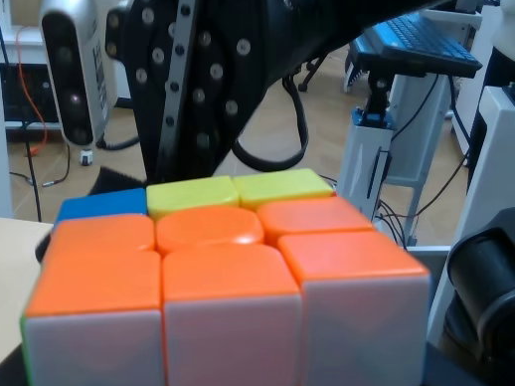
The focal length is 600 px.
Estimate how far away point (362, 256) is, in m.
0.083
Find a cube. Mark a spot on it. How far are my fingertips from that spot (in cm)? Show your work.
Where the fingertips would meet: pixel (218, 363), depth ~ 12.0 cm
Cube: pixel (233, 307), depth ~ 7.6 cm
Ahead = object depth - fingertip depth = 7.6 - 12.0 = -4.4 cm
Right of the fingertips ~ 0.1 cm
Down from the fingertips ~ -1.7 cm
Straight-line distance = sqrt(ahead**2 + right**2 + down**2) = sqrt((-4.4)**2 + 0.1**2 + (-1.7)**2) = 4.7 cm
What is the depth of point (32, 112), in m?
2.711
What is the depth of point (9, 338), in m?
0.576
